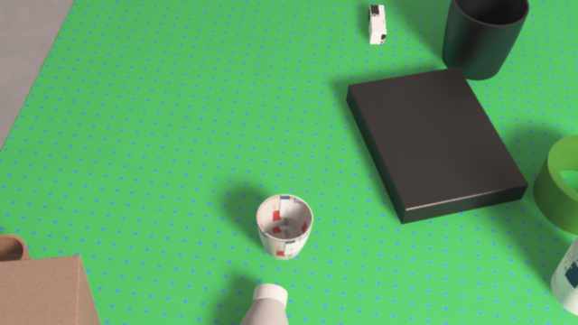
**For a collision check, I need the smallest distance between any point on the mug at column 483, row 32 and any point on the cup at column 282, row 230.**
about 0.287 metres

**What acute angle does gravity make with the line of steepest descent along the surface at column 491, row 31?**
about 0 degrees

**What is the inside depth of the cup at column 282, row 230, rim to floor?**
about 0.042 metres

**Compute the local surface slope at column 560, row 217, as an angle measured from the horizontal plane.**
about 90 degrees

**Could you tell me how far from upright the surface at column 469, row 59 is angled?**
about 6 degrees

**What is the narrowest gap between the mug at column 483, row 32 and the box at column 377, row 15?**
about 0.068 metres

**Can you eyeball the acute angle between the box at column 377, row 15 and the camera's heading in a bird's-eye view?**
about 3 degrees

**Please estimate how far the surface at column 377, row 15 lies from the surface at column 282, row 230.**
about 0.333 metres

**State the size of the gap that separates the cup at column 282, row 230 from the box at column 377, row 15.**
about 0.286 metres

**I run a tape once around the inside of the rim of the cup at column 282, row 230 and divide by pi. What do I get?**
about 0.050 metres

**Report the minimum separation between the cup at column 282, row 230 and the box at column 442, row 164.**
about 0.097 metres

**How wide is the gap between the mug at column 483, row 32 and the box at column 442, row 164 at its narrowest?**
about 0.010 metres

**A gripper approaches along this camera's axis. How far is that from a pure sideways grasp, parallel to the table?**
about 51 degrees

